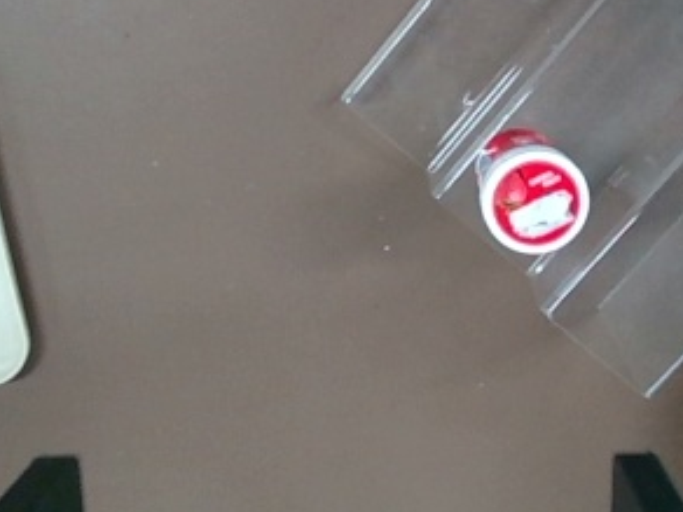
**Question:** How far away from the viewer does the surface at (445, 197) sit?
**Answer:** About 61.3cm

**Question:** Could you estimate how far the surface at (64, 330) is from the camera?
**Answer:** About 68.2cm

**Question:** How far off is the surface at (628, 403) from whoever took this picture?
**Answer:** About 66.2cm

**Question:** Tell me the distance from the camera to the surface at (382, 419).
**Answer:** About 67.8cm

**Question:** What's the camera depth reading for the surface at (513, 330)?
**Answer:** About 65.1cm

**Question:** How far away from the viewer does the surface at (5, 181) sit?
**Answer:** About 65.3cm

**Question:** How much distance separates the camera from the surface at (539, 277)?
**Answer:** About 62.4cm

